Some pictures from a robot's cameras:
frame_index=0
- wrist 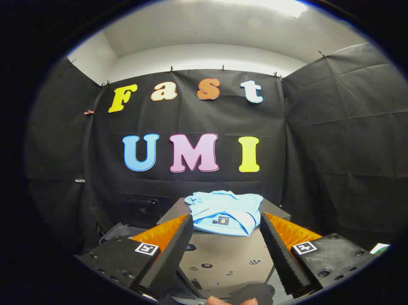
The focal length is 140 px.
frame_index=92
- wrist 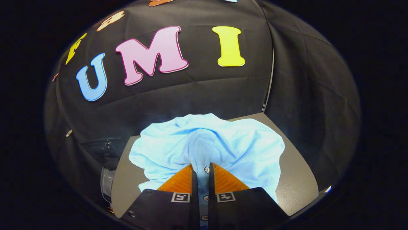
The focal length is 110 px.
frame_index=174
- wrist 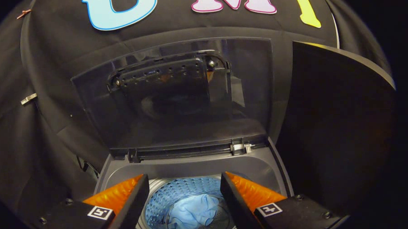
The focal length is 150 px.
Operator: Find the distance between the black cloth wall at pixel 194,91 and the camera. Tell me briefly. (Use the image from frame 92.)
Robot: The depth is 595 mm.
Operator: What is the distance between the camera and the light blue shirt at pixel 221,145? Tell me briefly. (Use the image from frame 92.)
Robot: Its depth is about 171 mm.
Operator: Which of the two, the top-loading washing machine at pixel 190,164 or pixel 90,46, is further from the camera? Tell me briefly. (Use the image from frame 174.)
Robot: Pixel 90,46, it's more distant.
